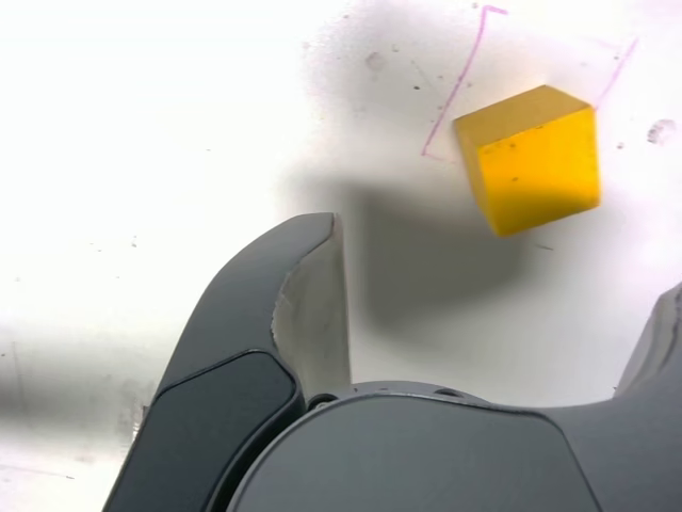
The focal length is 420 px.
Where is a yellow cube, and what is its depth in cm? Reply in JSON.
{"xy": [529, 144], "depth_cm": 14.8}
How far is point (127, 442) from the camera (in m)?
0.308
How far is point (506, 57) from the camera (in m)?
0.168
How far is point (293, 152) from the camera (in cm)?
19.0
